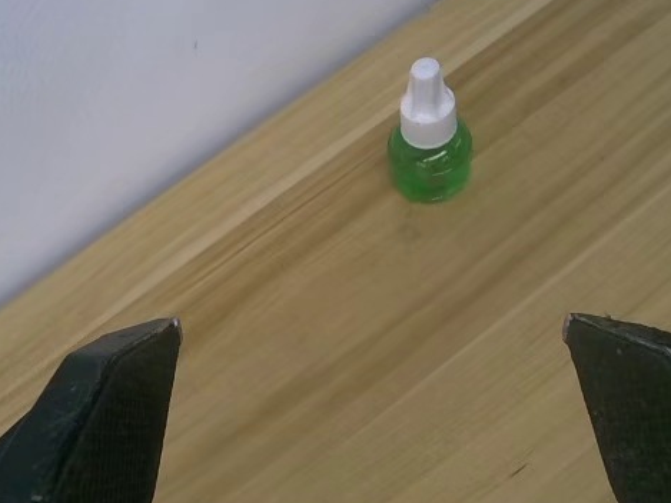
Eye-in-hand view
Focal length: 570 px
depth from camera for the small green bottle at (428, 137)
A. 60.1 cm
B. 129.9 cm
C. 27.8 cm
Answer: C
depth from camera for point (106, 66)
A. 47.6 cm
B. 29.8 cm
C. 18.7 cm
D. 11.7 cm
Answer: B
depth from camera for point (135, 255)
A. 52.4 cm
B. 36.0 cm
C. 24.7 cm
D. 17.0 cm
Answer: B
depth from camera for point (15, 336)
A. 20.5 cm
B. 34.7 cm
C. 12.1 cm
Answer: B
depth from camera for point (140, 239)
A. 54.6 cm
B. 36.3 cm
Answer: B
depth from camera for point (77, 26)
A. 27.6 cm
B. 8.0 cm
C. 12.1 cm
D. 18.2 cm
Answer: A
